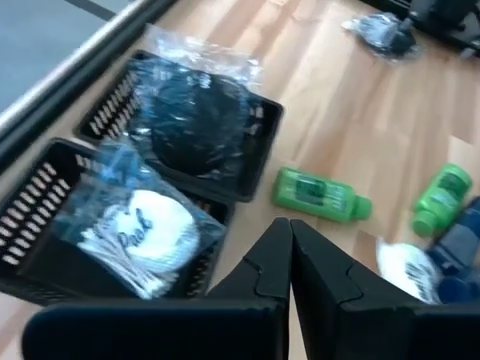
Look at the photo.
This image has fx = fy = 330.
Which is further into the scene, the black tray at 1,251 or the green tube at 310,194?
The green tube.
How long is it, the green tube at 310,194? Report lengths in inches.
4.0 inches.
I'd like to know the width of the green tube at 310,194. Report lengths in inches.
1.4 inches.
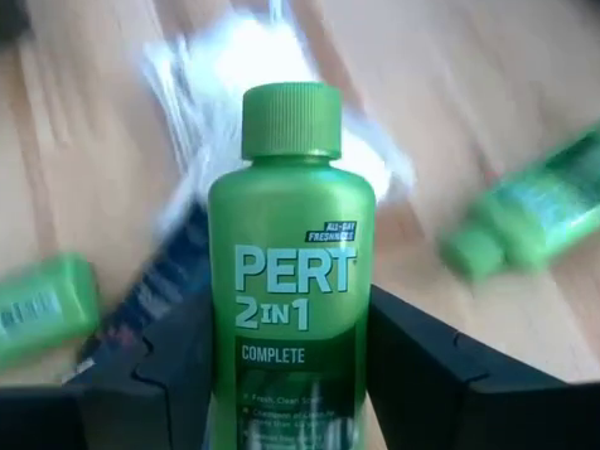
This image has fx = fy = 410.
How long is it, the ribbed cap at 291,109? Report lengths in inches.
0.8 inches.
I'd like to know the width of the ribbed cap at 291,109. Report lengths in inches.
0.6 inches.
